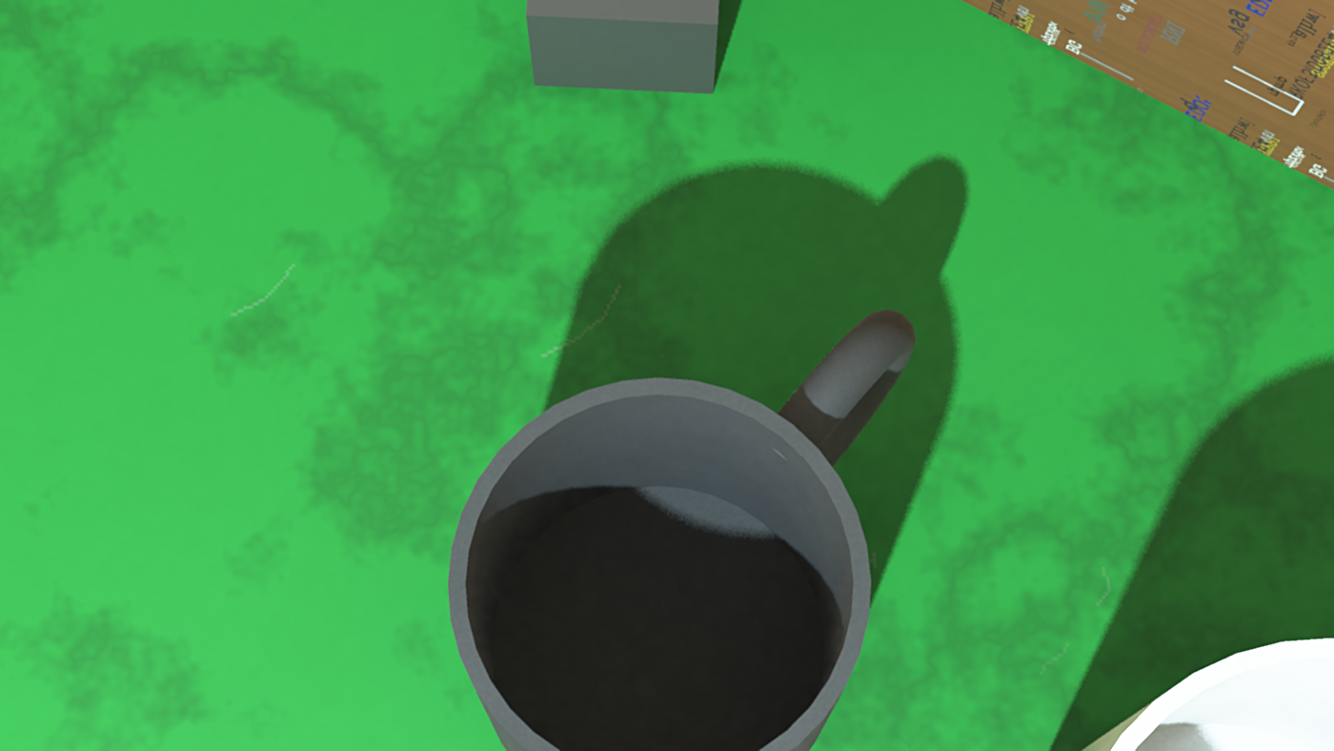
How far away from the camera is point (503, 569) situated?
0.494 meters

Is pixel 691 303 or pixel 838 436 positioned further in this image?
pixel 691 303

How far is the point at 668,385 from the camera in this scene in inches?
17.37

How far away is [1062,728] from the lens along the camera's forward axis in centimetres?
50.5

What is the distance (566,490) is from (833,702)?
8.6cm

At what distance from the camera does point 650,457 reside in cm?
48.8

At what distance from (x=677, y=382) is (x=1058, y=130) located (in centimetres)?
13.6

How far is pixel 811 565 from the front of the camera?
0.494m

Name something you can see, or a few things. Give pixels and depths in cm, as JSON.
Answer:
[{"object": "mug", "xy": [674, 562], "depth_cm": 50.9}]

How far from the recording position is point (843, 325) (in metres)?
0.526

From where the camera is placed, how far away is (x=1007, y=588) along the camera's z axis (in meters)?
0.512

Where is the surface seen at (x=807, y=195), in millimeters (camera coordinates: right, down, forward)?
(29, -38, 533)

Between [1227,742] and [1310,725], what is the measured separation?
0.022 meters

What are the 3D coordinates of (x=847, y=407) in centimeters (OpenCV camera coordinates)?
(3.2, 0.6, 45.2)

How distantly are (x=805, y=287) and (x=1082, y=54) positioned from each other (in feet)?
0.254

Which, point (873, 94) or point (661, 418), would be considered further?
point (873, 94)

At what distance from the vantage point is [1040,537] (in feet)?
1.689
